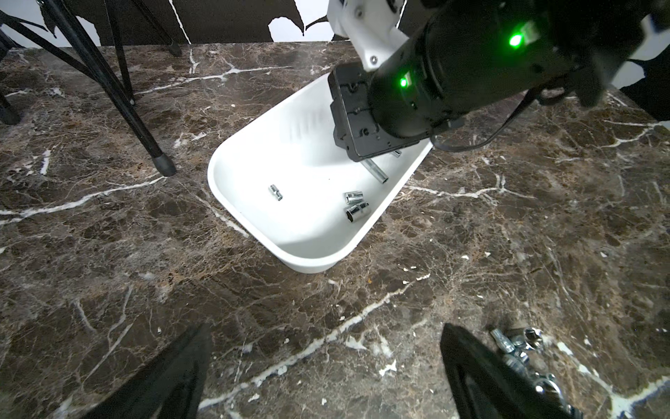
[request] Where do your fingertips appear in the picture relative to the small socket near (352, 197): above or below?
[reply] below
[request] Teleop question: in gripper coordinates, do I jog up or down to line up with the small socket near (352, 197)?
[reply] down
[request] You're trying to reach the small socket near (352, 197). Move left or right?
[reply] right
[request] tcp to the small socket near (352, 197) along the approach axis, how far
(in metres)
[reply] around 0.197 m
